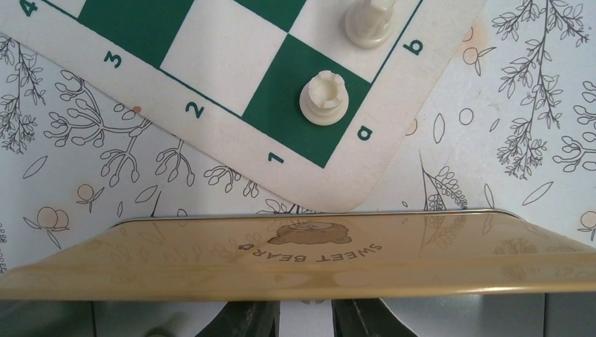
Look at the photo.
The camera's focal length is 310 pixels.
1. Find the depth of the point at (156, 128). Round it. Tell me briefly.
I'd estimate 12 centimeters.
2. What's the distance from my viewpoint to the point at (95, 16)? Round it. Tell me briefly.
It's roughly 12 centimeters from the lens.
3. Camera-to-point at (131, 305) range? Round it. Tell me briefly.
I'd estimate 12 centimeters.
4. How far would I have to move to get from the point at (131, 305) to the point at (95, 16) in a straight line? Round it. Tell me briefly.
Roughly 12 centimeters.
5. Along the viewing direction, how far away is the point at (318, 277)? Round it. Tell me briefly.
Depth: 7 centimeters.
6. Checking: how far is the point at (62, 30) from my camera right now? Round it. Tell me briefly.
Depth: 12 centimeters.
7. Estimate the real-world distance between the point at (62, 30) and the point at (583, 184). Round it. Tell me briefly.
approx 21 centimeters
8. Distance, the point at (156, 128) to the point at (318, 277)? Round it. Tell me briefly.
I get 9 centimeters.
